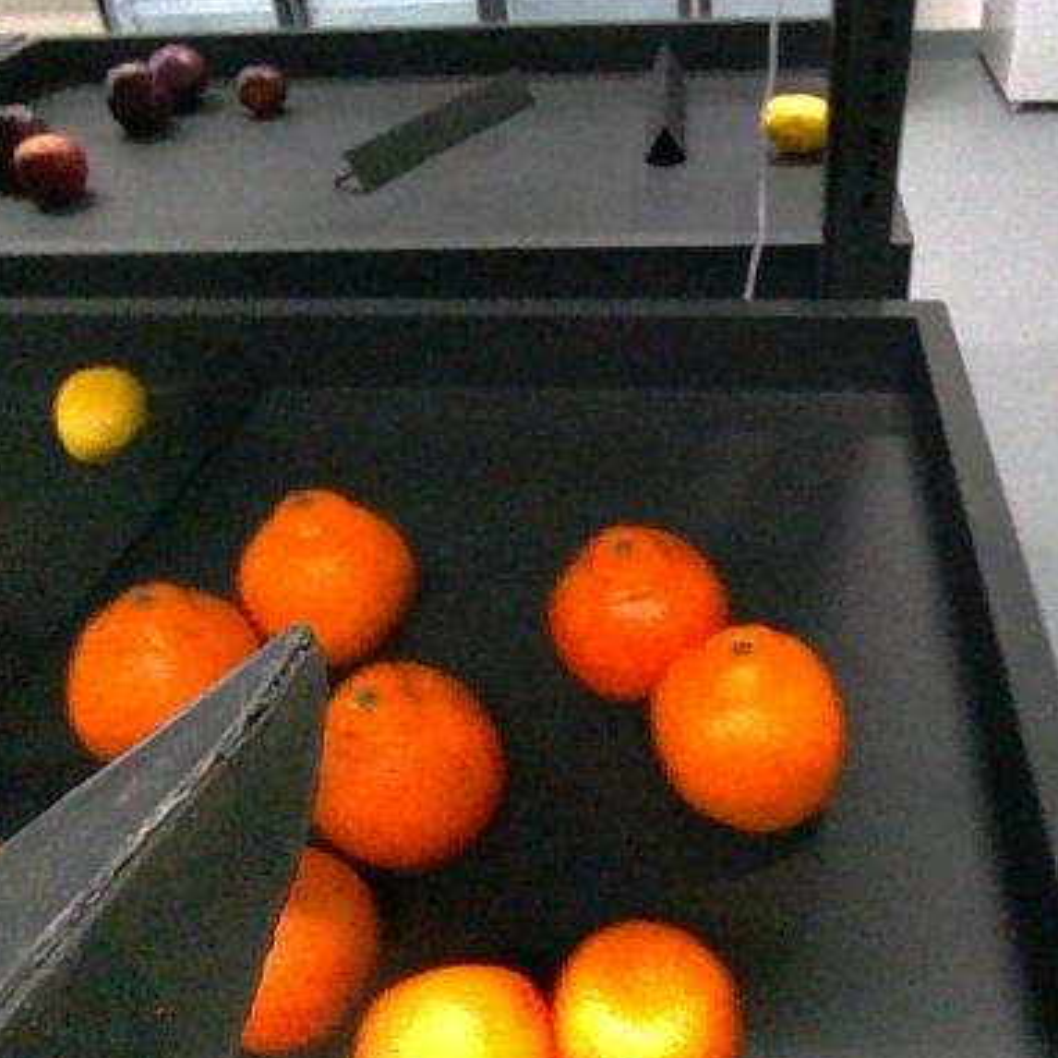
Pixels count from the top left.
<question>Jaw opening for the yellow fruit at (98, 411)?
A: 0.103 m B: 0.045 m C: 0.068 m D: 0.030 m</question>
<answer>C: 0.068 m</answer>
